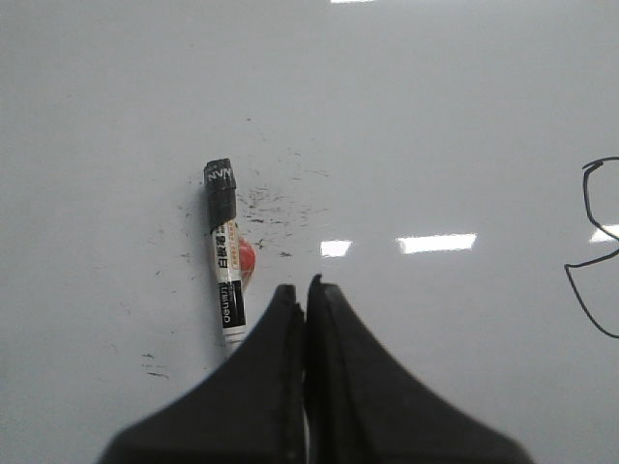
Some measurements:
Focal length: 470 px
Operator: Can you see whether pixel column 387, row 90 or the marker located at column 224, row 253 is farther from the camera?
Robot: pixel column 387, row 90
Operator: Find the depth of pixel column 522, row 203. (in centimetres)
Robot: 34.3
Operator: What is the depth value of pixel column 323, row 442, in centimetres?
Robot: 8.6
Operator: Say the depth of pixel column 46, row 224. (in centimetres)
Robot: 32.5
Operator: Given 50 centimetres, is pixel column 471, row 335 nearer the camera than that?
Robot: yep
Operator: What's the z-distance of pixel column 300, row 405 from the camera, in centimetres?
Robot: 7.6
